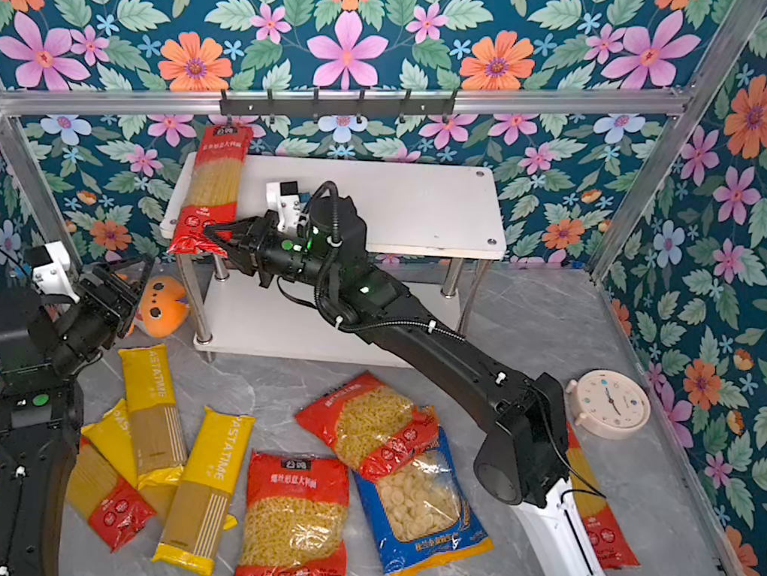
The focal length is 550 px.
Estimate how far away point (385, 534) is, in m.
0.838
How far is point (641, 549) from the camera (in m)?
0.855
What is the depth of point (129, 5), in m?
0.836
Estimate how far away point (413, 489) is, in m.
0.875
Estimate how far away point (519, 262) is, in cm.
125.8
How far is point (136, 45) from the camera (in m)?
0.890
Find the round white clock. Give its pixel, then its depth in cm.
(608, 404), 98.3 cm
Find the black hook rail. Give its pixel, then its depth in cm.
(269, 106), 94.2 cm
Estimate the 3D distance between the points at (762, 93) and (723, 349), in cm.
39.8
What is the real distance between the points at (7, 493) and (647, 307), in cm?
114.3
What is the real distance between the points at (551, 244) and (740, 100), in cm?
42.4
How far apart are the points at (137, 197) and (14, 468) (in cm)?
73.4
